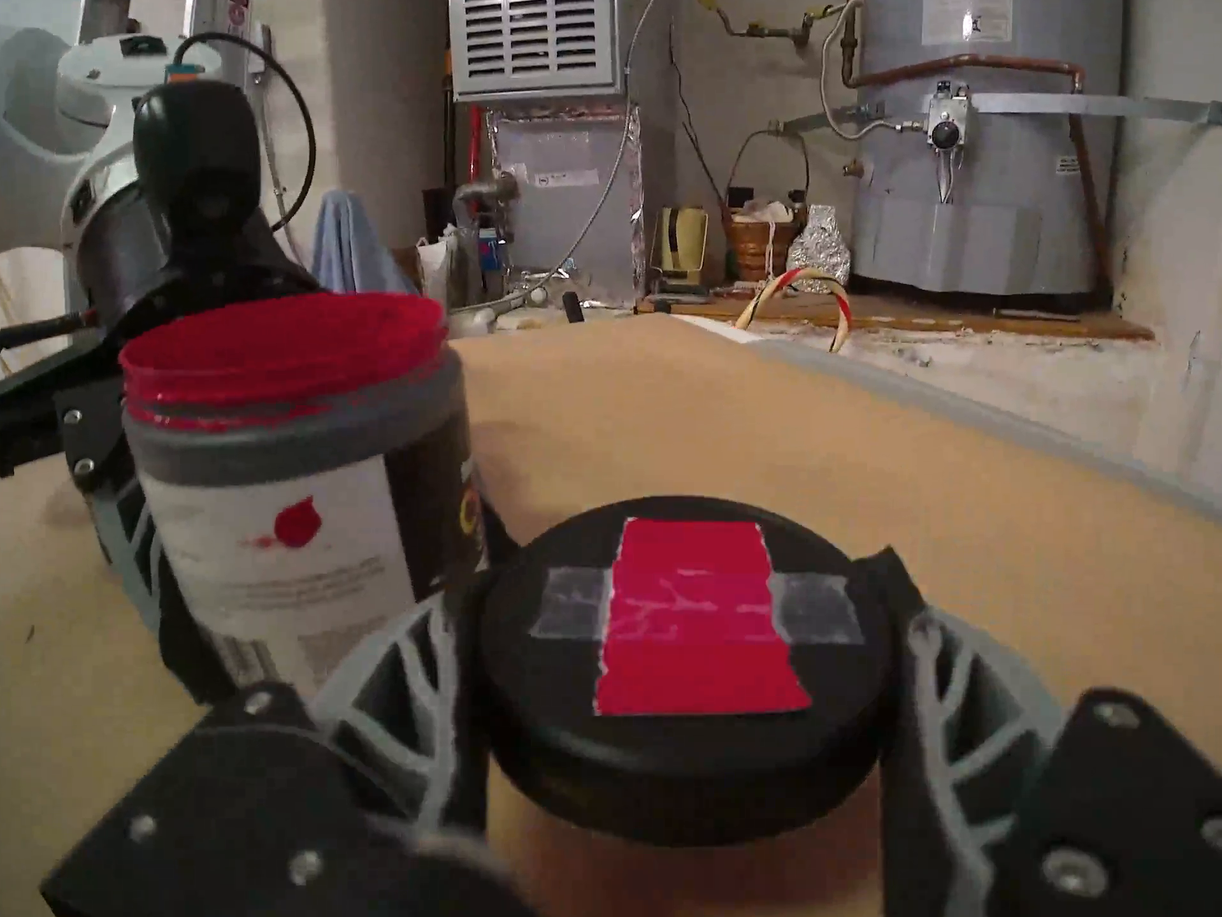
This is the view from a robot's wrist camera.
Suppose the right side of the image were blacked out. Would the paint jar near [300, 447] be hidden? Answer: no
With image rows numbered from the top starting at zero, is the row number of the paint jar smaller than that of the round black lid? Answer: yes
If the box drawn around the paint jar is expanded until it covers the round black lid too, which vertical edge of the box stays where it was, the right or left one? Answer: left
